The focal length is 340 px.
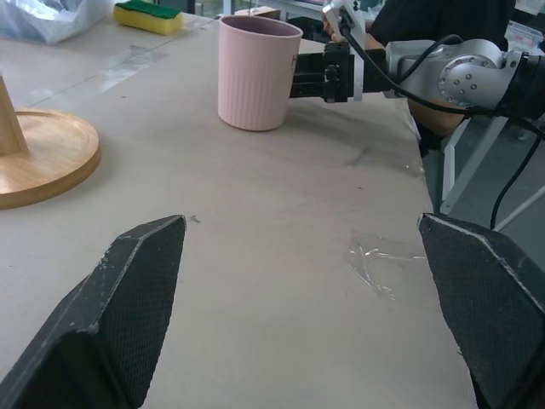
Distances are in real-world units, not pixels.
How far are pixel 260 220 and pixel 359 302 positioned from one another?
0.296 feet

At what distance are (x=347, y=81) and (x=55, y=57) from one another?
0.36 meters

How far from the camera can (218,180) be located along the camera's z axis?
279 millimetres

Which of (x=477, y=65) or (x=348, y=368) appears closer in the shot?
(x=348, y=368)

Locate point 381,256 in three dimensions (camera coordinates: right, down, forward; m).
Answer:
(0.078, 0.037, 0.241)

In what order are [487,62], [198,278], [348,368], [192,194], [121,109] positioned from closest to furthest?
[348,368], [198,278], [192,194], [487,62], [121,109]

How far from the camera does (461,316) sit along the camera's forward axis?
3.17 inches

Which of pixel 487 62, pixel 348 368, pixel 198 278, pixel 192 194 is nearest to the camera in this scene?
pixel 348 368

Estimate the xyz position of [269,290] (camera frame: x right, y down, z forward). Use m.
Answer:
(-0.002, 0.051, 0.204)

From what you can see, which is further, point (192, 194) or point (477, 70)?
point (477, 70)

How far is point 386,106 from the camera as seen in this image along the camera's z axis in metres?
0.47

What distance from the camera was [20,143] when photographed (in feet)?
0.81

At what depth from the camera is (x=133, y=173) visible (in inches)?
10.57

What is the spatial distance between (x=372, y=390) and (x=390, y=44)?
327 mm

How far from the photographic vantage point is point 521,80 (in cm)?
30.3

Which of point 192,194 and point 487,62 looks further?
point 487,62

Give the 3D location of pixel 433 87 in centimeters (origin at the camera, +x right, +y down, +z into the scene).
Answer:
(16.2, -11.9, 33.7)

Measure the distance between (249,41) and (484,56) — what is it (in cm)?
21.5

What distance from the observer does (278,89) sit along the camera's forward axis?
330 millimetres

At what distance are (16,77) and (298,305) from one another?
1.296 feet

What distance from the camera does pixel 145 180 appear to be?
0.866ft

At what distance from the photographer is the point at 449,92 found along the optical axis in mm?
330

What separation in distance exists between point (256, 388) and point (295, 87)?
30.1 cm
